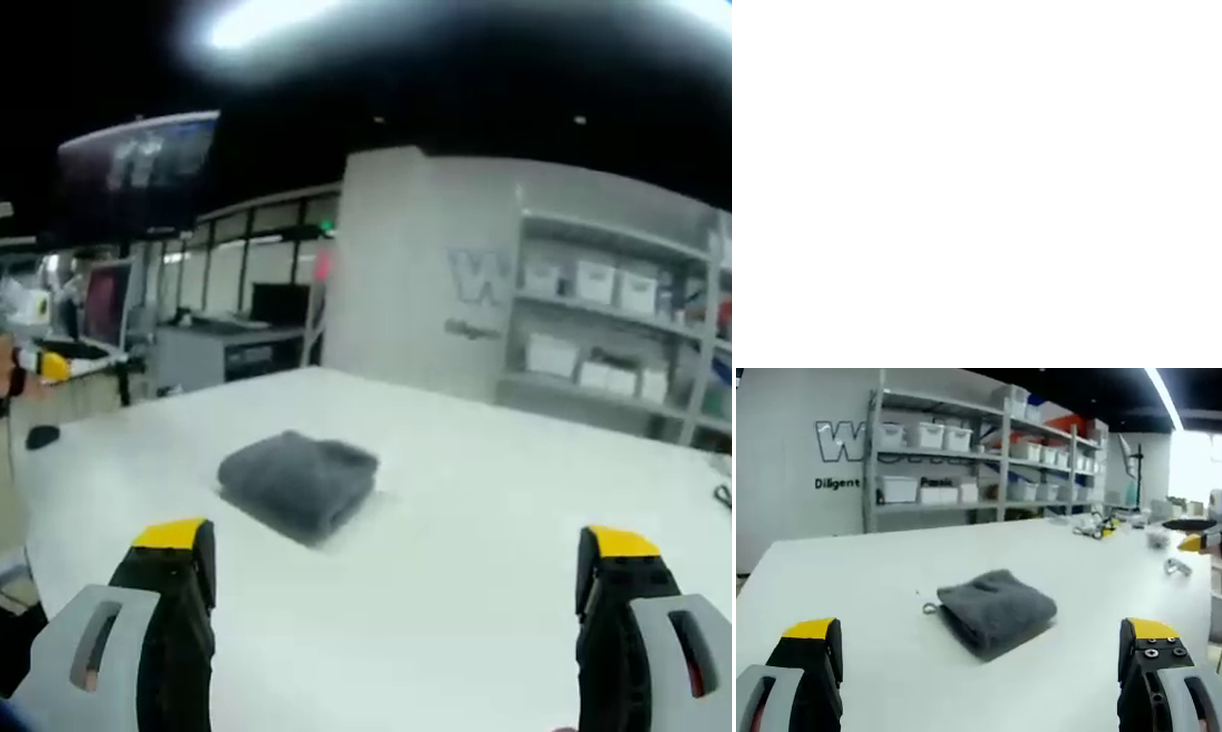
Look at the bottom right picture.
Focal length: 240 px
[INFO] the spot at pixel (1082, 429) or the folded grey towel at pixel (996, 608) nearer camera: folded grey towel at pixel (996, 608)
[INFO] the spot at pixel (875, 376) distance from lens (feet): 6.6
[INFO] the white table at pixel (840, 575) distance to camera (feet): 1.9
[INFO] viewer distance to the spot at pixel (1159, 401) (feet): 9.2
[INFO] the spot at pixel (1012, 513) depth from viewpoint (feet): 11.5
